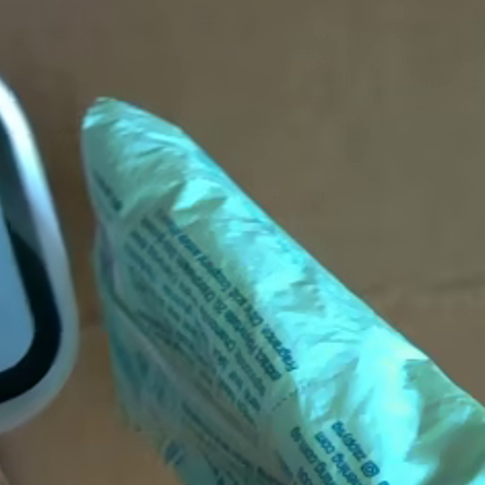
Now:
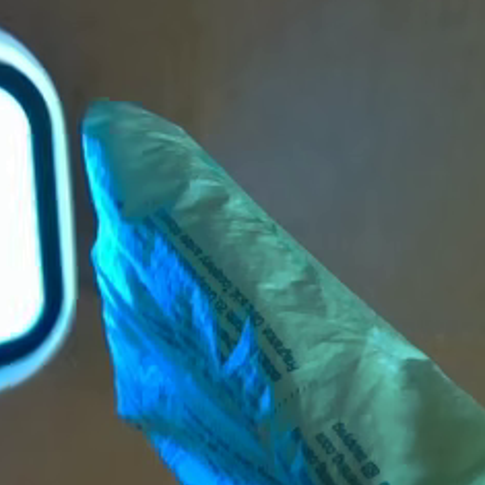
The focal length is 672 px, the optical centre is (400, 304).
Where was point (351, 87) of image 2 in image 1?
[332, 28]
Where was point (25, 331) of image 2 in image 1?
[21, 358]
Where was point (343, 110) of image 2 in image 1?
[329, 57]
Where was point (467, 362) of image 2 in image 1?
out of view
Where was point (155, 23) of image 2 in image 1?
[117, 15]
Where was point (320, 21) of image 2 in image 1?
out of view
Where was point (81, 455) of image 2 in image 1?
out of view
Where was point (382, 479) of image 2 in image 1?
moved
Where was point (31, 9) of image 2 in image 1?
out of view
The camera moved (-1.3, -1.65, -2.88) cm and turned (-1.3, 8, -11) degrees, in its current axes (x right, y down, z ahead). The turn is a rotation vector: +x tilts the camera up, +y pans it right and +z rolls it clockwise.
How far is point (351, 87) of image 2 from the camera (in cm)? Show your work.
Same point in image 1: (332, 28)
Lens distortion: small
Corrected for the turn = (332, 28) rotated by (1.3, -8, 11) degrees = (292, -13)
Shift in y = -13 - 87 = -100 px
Pixels from centre = -13 - 304 = -317 px
Depth = (focal length · move down - pixels from centre · move ahead) / shift = (672 · (-1.65) - (-317) · (-2.88)) / (-100) = (-1108.8 - 912.96) / (-100) = -2021.76 / (-100) = 20.2 cm
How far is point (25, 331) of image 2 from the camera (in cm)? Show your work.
Same point in image 1: (21, 358)
Lens distortion: small
Corrected for the turn = (21, 358) rotated by (1.3, -8, 11) degrees = (-116, 257)
Shift in x = -116 - 25 = -141 px
Pixels from centre = -116 - 400 = -516 px
Depth = (focal length · move right - pixels from centre · move ahead) / shift = (672 · (-1.3) - (-516) · (-2.88)) / (-141) = (-873.6 - 1486.08) / (-141) = -2359.68 / (-141) = 16.7 cm
